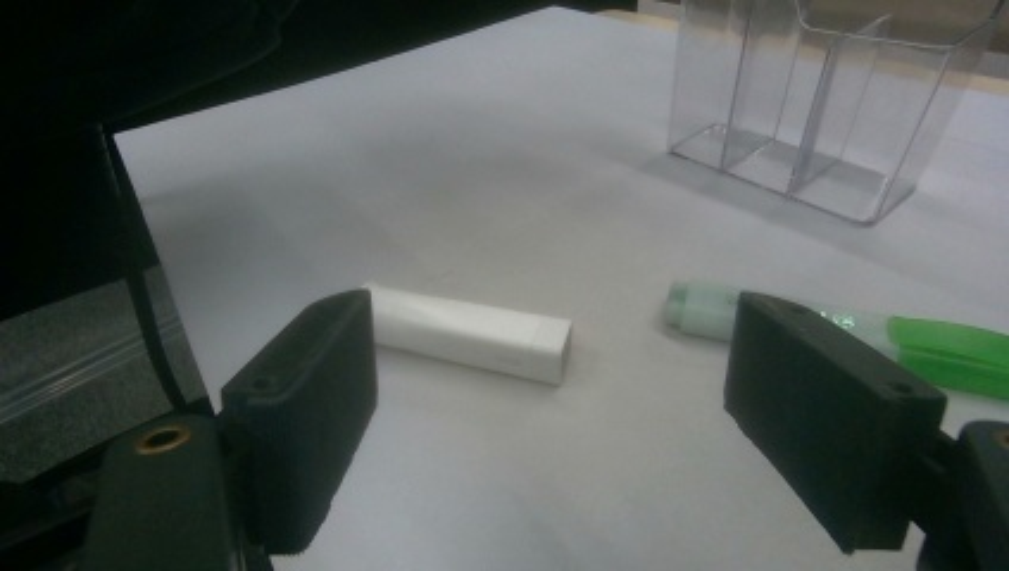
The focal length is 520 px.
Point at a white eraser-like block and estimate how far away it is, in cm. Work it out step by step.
Position in the image: (489, 339)
Opposite edges: (458, 361), (469, 303)
Span in the image = √((469 - 458)² + (361 - 303)²) = 59 px
Actual span ≈ 2.4 cm
Depth = focal length × actual span / span in the image = 520 × 2.4 / 59 = 21.2 cm
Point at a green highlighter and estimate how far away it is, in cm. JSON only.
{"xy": [955, 353], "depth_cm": 18.0}
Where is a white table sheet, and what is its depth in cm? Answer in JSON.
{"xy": [458, 172], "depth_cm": 34.1}
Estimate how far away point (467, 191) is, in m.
0.321
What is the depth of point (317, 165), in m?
0.367
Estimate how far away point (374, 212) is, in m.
0.311
